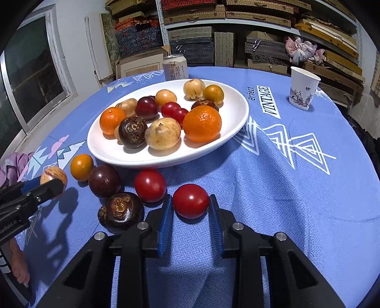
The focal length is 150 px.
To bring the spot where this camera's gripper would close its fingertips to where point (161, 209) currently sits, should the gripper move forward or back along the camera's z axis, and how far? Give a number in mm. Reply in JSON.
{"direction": "back", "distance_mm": 31}

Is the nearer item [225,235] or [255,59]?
[225,235]

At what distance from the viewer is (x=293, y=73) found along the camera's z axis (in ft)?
0.675

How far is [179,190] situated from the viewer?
0.122 m

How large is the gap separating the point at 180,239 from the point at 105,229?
0.083m

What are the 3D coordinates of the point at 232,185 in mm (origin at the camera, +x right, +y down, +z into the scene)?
(42, 25, 143)

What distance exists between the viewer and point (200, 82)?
250mm

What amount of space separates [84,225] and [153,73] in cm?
55.8

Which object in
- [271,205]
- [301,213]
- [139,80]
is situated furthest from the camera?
[139,80]

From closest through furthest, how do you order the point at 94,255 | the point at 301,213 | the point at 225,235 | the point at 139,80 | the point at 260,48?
1. the point at 94,255
2. the point at 225,235
3. the point at 301,213
4. the point at 139,80
5. the point at 260,48

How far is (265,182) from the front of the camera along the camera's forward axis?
0.451 feet

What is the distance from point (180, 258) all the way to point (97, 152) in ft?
0.493

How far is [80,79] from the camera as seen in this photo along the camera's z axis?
915mm

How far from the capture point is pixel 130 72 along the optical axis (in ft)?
3.889

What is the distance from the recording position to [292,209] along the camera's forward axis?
0.347 ft

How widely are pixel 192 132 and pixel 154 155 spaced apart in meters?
0.055

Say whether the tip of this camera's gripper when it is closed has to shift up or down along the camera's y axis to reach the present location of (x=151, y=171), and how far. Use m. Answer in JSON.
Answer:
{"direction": "up", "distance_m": 0.027}

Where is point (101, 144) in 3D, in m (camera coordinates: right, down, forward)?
(-0.136, -0.026, 0.190)

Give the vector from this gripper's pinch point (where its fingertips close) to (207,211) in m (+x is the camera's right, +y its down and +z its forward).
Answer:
(0.014, 0.010, 0.001)

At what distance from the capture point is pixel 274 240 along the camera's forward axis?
0.061 m

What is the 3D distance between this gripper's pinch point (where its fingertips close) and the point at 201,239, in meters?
0.035

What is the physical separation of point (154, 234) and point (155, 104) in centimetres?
20.0

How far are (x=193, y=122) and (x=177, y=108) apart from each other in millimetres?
70

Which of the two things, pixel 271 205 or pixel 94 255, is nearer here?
pixel 94 255

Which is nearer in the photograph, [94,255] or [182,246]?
[94,255]

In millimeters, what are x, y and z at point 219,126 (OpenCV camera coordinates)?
(32, -40, 159)

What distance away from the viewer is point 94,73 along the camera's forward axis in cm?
102.9
